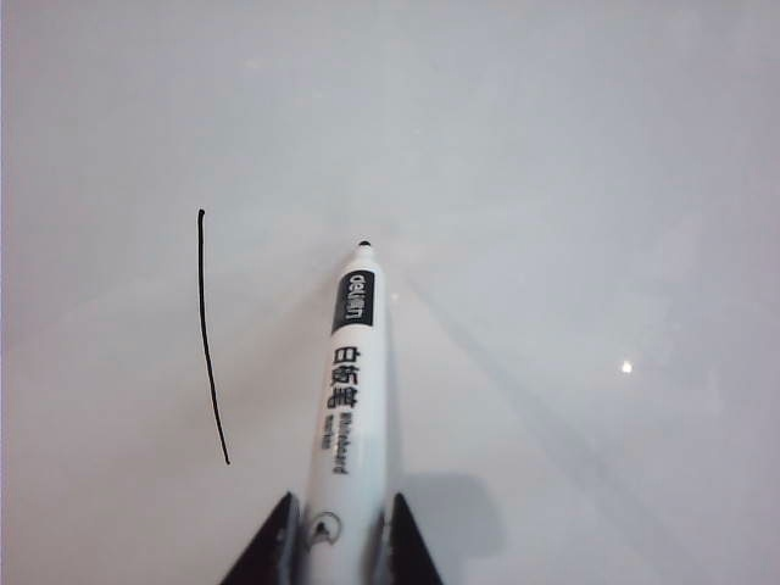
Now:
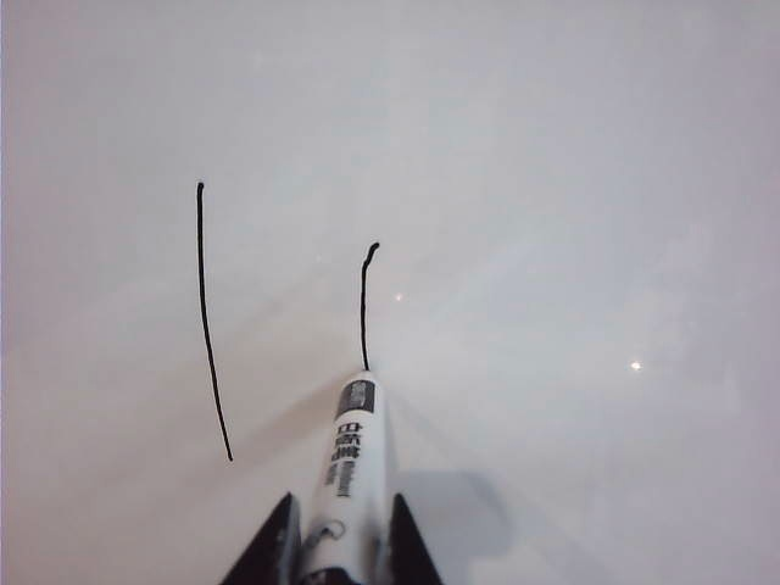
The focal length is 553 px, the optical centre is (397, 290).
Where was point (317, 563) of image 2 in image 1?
moved
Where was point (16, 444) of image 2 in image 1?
[34, 448]
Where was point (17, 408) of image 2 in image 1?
[36, 415]
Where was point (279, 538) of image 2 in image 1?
on the gripper
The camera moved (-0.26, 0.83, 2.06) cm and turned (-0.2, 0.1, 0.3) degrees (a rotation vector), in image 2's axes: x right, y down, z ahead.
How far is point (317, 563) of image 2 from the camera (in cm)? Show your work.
Same point in image 1: it moved, so can't triangulate
Estimated depth ≈ 8.2 cm
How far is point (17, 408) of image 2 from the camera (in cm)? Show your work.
Same point in image 1: (36, 415)
Lens distortion: small
With the camera's turn undone = (36, 415) rotated by (0.2, -0.1, -0.3) degrees = (36, 415)
Shift in x = 36 − 17 = 19 px
Pixels from centre = 36 − 397 = -361 px
Depth = (focal length × move right − pixels from centre × move ahead) / shift = (553 × (-0.26) − (-361) × 2.06) / 19 = (-143.78 − (-743.66)) / 19 = 599.88 / 19 = 31.6 cm
